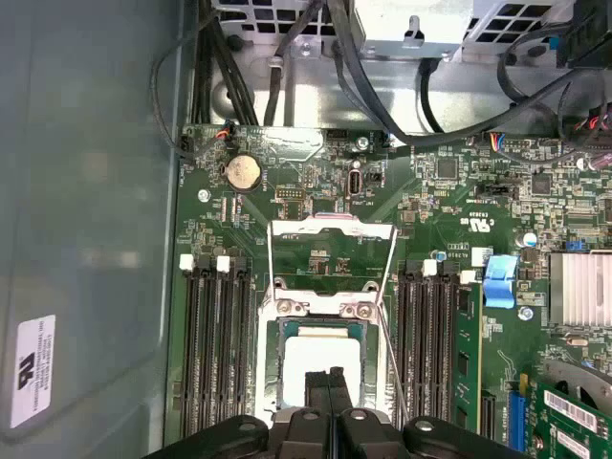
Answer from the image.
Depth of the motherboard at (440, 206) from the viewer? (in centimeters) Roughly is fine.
23 centimeters
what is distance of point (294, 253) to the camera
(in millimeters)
222 millimeters
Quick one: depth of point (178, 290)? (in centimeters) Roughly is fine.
22 centimeters
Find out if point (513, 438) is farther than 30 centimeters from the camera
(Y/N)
N
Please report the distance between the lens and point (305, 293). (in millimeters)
210 millimeters
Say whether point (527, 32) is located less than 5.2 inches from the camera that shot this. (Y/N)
N
